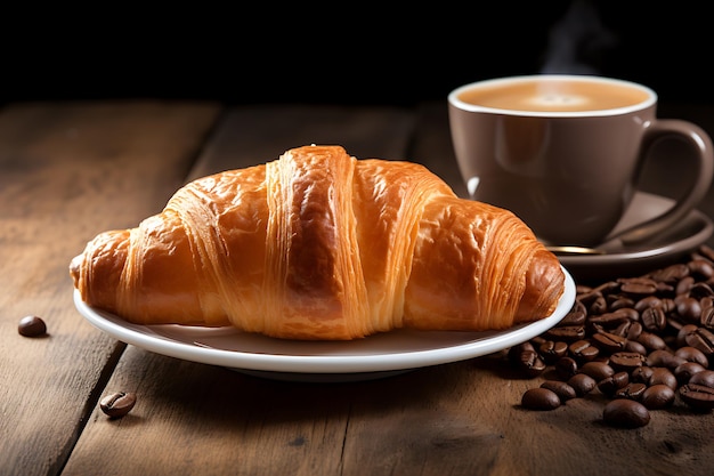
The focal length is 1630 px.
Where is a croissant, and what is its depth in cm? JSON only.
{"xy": [323, 255], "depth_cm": 52.5}
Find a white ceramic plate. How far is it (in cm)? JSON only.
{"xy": [321, 352], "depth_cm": 52.8}
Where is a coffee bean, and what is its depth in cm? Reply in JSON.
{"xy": [625, 413], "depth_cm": 50.6}
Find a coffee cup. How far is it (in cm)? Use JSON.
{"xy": [569, 152], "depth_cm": 62.7}
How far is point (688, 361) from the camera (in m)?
0.546
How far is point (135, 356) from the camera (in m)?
0.561
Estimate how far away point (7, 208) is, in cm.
73.8
